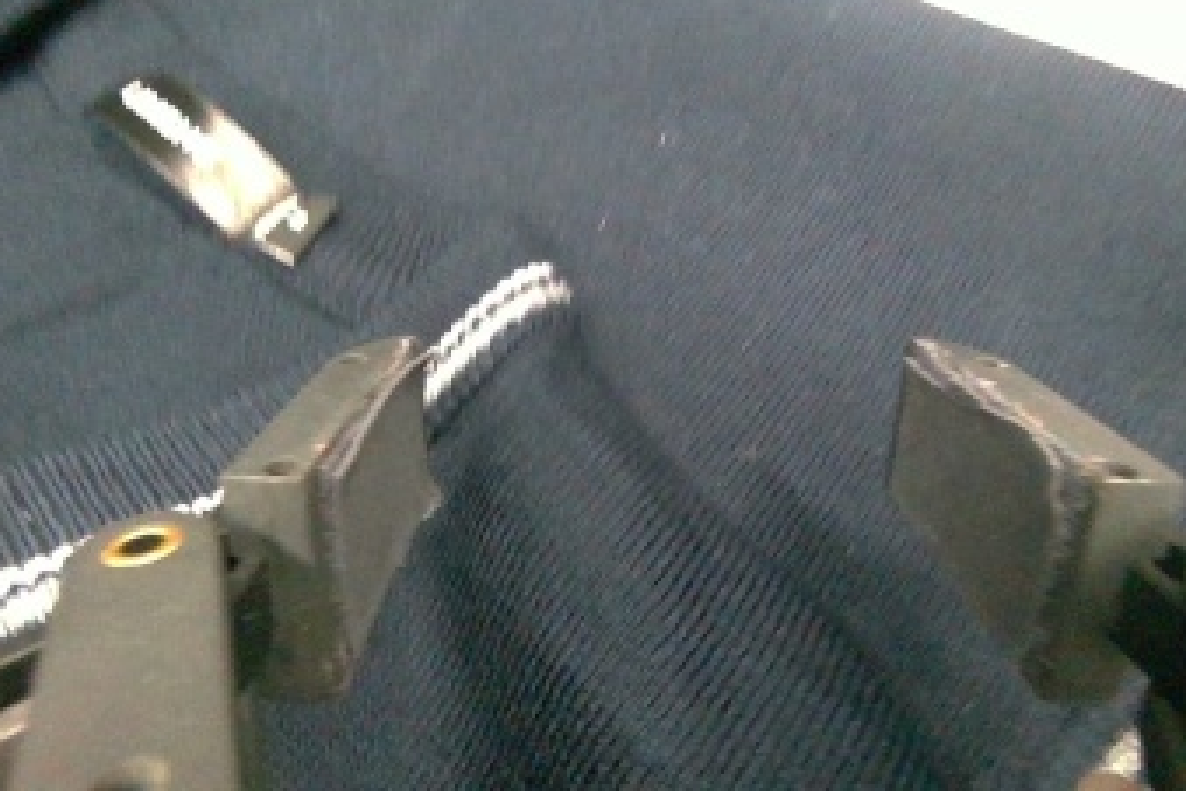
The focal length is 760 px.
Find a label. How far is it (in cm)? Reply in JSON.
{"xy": [211, 162], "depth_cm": 14.3}
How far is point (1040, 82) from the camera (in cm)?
15.0
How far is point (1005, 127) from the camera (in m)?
0.147
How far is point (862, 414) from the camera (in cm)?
12.3
